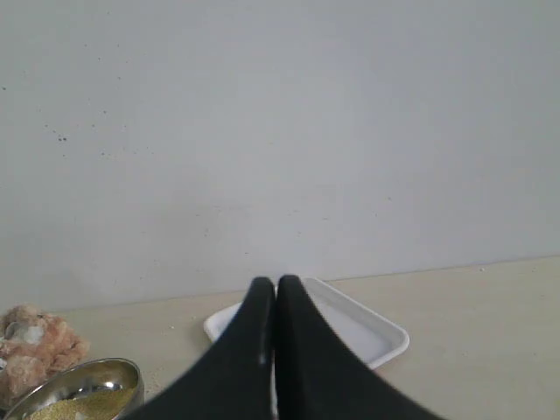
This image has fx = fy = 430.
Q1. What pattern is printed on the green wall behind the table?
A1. The wall is white and plain, not green or patterned.

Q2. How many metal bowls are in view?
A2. There is one metal bowl in view.

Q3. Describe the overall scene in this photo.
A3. A pale wooden surface sits against a plain, slightly marked white wall. A white tray rests near the middle behind the dark gripper fingers, and at the lower left there is a metal bowl holding yellow grains beside a lumpy pinkish-brown object.

Q4. Please tell me the depth of the tray at (385,337) as seen from the camera.
A4. 53.2 centimetres.

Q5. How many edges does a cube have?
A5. Twelve edges

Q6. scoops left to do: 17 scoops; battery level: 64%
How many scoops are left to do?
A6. 17 scoops

